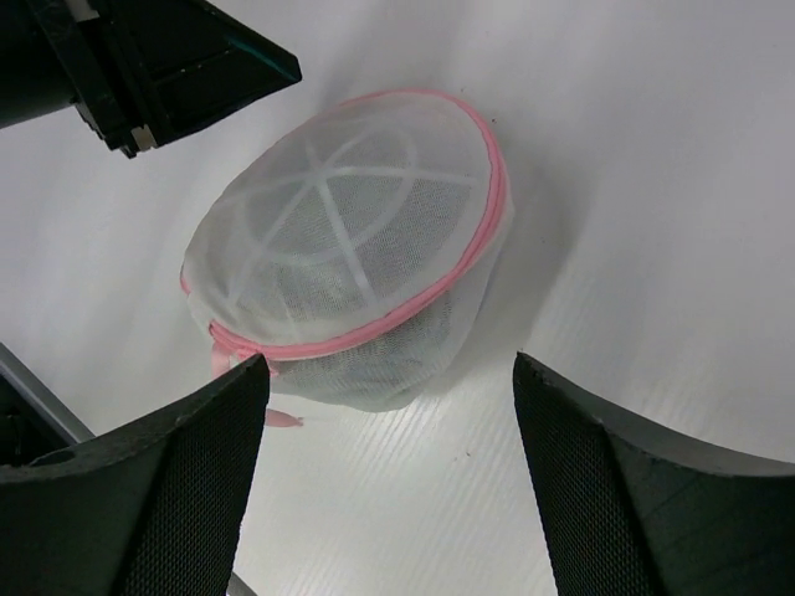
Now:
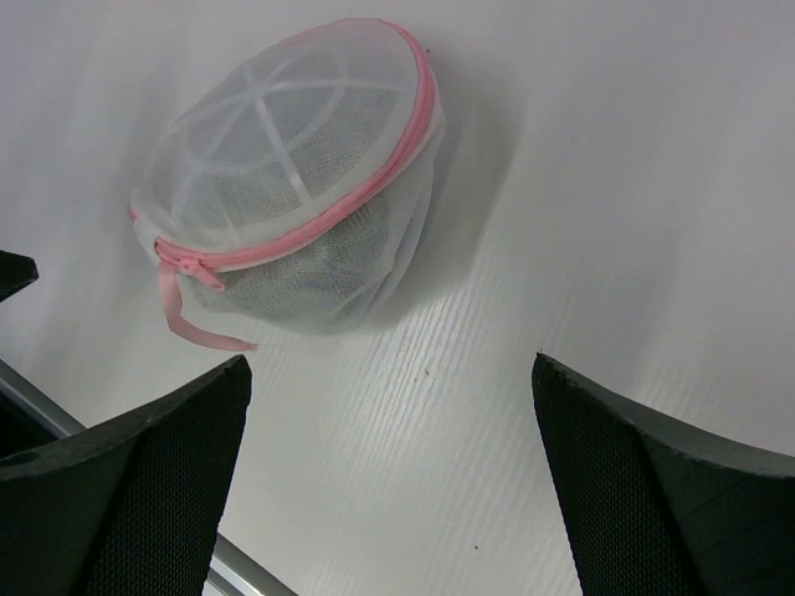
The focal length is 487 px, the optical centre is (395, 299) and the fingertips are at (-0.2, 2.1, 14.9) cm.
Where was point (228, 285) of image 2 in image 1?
[282, 371]
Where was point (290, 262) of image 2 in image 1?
[347, 356]
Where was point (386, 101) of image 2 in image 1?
[457, 197]
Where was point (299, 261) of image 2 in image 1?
[358, 354]
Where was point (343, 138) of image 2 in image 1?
[412, 237]
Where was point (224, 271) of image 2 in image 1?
[279, 360]
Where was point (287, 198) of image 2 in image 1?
[351, 296]
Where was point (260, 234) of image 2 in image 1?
[321, 331]
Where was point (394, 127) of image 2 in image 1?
[464, 227]
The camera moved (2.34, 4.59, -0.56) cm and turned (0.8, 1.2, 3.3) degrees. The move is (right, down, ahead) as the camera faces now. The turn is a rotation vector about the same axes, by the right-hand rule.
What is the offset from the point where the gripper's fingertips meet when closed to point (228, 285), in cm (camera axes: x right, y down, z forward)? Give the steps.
Same point in image 1: (282, 371)
Lens distortion: small
Without the rotation = (282, 371) rotated by (-0.8, -1.2, -3.3) degrees = (276, 385)
Parallax in y = 385 − 285 = 100 px
Pixels from centre = 385 − 299 = 86 px
Depth = (focal length × move down − pixels from centre × move ahead) ÷ parallax = (487 × 4.59 − 86 × (-0.56)) ÷ 100 = (2235.33 − (-48.16)) ÷ 100 = 2283.49 ÷ 100 = 22.8 cm
Right of the camera = (x − centre x) × depth ÷ focal length = (228 − 395) × 22.8 ÷ 487 = -7.8 cm
Down from the camera = (y − centre y) × depth ÷ focal length = (285 − 299) × 22.8 ÷ 487 = -0.7 cm
From the fingertips = (right, down, depth) − fingertips = (-7.8, -0.7, 22.8) − (-0.2, 2.1, 14.9) = (-7.6, -2.8, 7.9) cm
Between the fingers? no
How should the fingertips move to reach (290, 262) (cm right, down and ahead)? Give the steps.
Same point in image 1: (347, 356)
Lens distortion: small
Without the rotation = (347, 356) rotated by (-0.8, -1.2, -3.3) degrees = (340, 366)
Parallax in y = 366 − 262 = 104 px
Pixels from centre = 366 − 299 = 67 px
Depth = (focal length × move down − pixels from centre × move ahead) ÷ parallax = (487 × 4.59 − 67 × (-0.56)) ÷ 104 = (2235.33 − (-37.52)) ÷ 104 = 2272.85 ÷ 104 = 21.9 cm
Right of the camera = (x − centre x) × depth ÷ focal length = (290 − 395) × 21.9 ÷ 487 = -4.7 cm
Down from the camera = (y − centre y) × depth ÷ focal length = (262 − 299) × 21.9 ÷ 487 = -1.7 cm
From the fingertips = (right, down, depth) − fingertips = (-4.7, -1.7, 21.9) − (-0.2, 2.1, 14.9) = (-4.5, -3.8, 7.0) cm
Between the fingers? no
